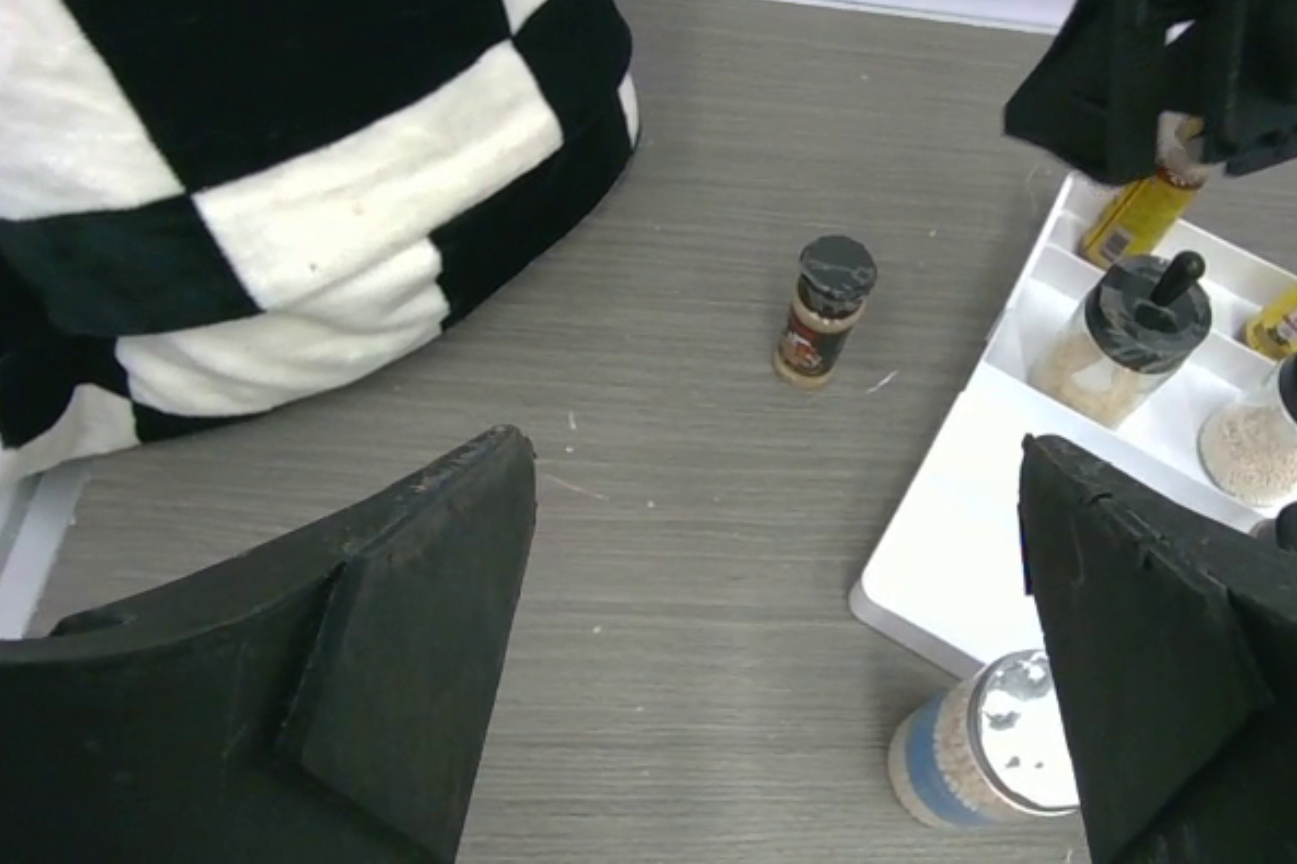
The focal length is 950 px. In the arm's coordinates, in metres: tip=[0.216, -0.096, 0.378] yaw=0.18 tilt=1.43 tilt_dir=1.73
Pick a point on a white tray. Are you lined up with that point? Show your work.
White tray: pixel (941, 600)
Going straight down, the gripper lands at: (660, 773)
Error right in the image ≈ 0.147 m
Error up in the image ≈ 0.089 m
Image right, in the arm's axes = (cos(yaw), sin(yaw)) = (cos(0.18), sin(0.18)) = (0.984, 0.179)
Image up, in the arm's axes = (-sin(yaw), cos(yaw)) = (-0.179, 0.984)
Move = error right · image right + error up · image up = 0.147 · (0.984, 0.179) + 0.089 · (-0.179, 0.984) = (0.129, 0.114) m
Target = tip + move = (0.216, -0.096) + (0.129, 0.114) = (0.345, 0.018) m
Length of the move = √(0.129² + 0.114²) = 0.172 m
Lined up (within 0.02 m)? 0.172 ≥ 0.02, so no
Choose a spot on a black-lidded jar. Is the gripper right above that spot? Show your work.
Black-lidded jar: pixel (838, 278)
Going straight down, the gripper lands at: (660, 773)
Error right in the image ≈ 0.071 m
Error up in the image ≈ 0.220 m
Image right, in the arm's axes = (cos(yaw), sin(yaw)) = (cos(0.18), sin(0.18)) = (0.984, 0.179)
Image up, in the arm's axes = (-sin(yaw), cos(yaw)) = (-0.179, 0.984)
Move = error right · image right + error up · image up = 0.071 · (0.984, 0.179) + 0.220 · (-0.179, 0.984) = (0.030, 0.229) m
Target = tip + move = (0.216, -0.096) + (0.030, 0.229) = (0.246, 0.133) m
Length of the move = √(0.030² + 0.229²) = 0.231 m
Lined up (within 0.02 m)? 0.231 ≥ 0.02, so no
